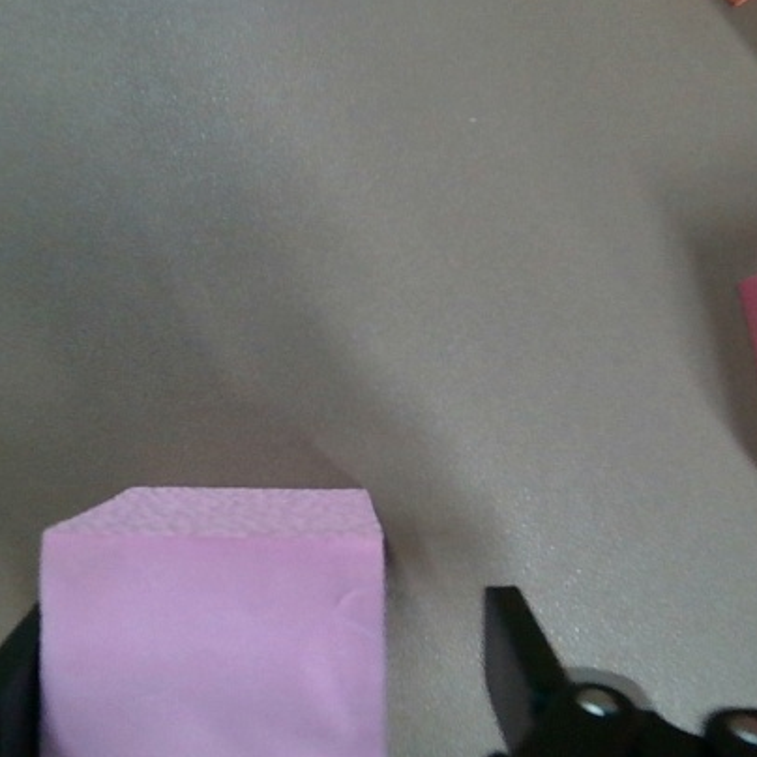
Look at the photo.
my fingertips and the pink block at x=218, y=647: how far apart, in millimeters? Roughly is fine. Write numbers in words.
Forty-five millimetres

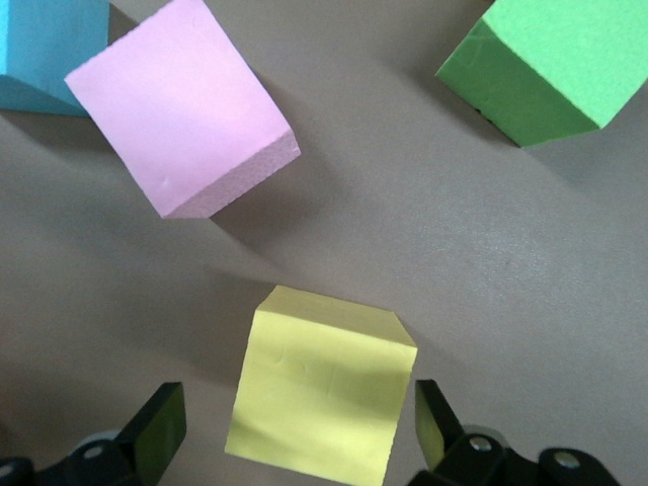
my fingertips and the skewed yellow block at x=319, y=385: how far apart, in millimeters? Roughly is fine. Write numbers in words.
Eighteen millimetres

